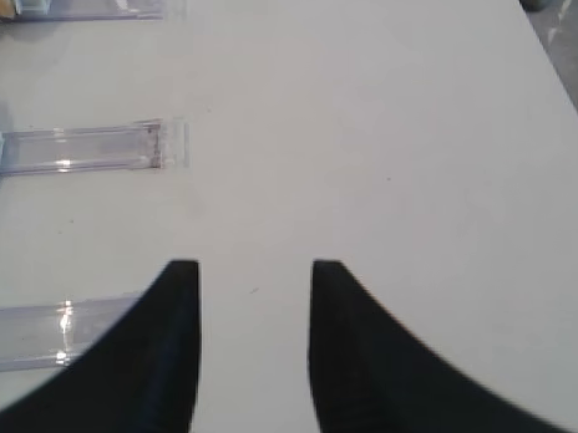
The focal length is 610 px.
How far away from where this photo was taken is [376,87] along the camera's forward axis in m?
0.434

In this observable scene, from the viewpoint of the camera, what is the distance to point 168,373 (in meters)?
0.085

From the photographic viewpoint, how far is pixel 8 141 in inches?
15.37

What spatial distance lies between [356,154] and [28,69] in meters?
0.245

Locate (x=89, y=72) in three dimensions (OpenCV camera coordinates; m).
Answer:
(-0.145, -0.104, 0.429)

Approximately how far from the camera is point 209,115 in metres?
0.414

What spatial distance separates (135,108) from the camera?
41.3 cm

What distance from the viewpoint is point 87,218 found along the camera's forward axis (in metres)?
0.363

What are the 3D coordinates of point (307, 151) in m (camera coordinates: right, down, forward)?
(0.012, -0.043, 0.400)

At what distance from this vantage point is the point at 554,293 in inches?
13.91

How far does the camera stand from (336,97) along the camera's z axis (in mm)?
428

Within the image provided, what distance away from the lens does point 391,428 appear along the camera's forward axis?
0.066 metres

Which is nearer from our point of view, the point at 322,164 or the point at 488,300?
the point at 488,300

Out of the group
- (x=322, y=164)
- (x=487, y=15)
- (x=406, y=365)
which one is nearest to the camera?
(x=406, y=365)

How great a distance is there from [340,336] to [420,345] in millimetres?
12

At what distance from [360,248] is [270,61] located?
0.166 meters

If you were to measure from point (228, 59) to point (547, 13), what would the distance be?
162.4 cm

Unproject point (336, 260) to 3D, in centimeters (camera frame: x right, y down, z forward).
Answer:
(2.8, 2.6, 36.1)

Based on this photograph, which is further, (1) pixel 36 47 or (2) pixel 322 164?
(1) pixel 36 47

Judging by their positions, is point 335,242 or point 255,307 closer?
point 255,307

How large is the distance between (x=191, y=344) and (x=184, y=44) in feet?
1.251

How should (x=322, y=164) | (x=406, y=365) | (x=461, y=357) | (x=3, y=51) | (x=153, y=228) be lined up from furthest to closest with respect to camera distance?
(x=3, y=51), (x=322, y=164), (x=153, y=228), (x=461, y=357), (x=406, y=365)

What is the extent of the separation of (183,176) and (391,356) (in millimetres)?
314
